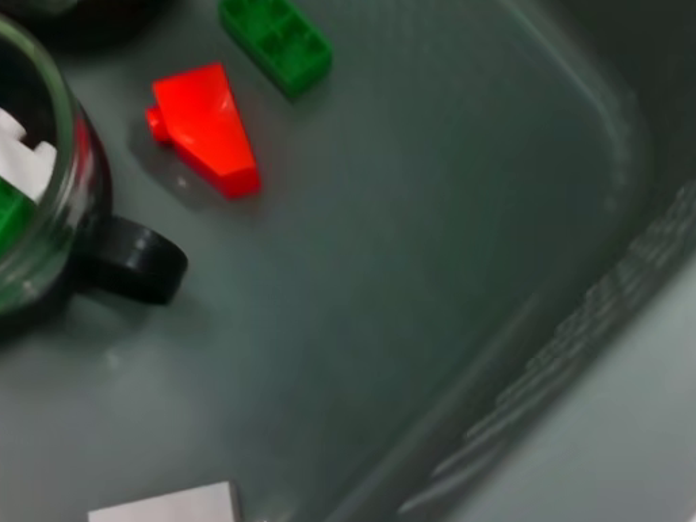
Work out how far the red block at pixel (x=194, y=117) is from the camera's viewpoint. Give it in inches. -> 8.5 in or so.
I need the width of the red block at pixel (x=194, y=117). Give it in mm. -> Maybe 18 mm.
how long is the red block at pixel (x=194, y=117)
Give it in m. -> It comes to about 0.032 m.
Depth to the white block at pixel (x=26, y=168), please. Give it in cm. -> I'd say 20.2 cm.
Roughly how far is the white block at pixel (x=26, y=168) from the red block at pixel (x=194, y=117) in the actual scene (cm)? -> Roughly 4.3 cm in a straight line.
